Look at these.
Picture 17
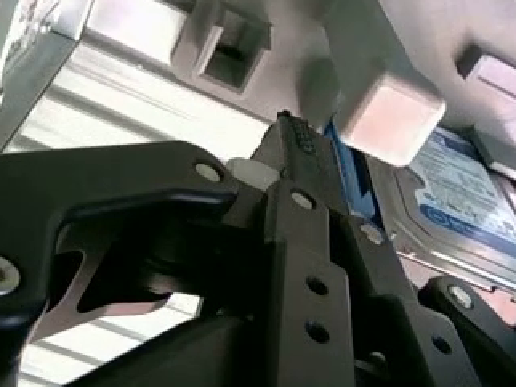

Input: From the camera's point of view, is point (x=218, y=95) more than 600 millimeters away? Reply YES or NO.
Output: NO
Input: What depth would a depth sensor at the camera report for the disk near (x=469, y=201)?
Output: I'd say 289 millimeters.
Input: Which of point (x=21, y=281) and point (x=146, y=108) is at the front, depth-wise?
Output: It's point (x=21, y=281).
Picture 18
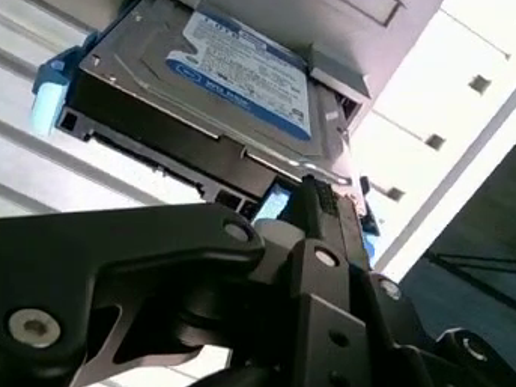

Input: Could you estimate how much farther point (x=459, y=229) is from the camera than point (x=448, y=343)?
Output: Around 1158 millimeters deeper.
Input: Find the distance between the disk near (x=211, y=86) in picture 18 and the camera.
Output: Close to 213 millimeters.
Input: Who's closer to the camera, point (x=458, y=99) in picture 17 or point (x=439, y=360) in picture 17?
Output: Point (x=439, y=360) in picture 17 is closer.
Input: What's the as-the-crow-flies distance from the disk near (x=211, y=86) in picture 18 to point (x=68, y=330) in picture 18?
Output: That's roughly 146 millimeters.
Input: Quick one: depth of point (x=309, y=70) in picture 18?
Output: 299 millimeters.
